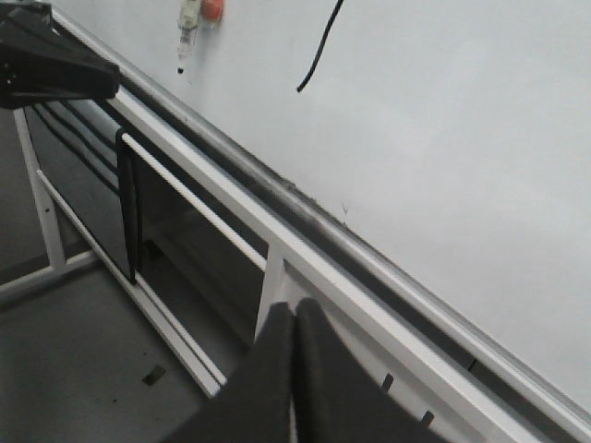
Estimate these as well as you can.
Query: Compare pixel (38, 328) with pixel (133, 287): which one is closer to the camera?
Result: pixel (133, 287)
Query: From the camera's point of view, is pixel (536, 177) or pixel (13, 13) farther away?
Result: pixel (13, 13)
Query: How far away does pixel (442, 150) sit from the point where this was shot?
Result: 10.1 inches
Query: Looking at this photo, what's the depth of pixel (362, 353)?
Result: 15.3 inches
Query: How far away does pixel (564, 240) sit from the point where this was shot?
Result: 8.9 inches
Query: Could you work out the distance between pixel (13, 13) and pixel (362, 353)?
Result: 14.1 inches
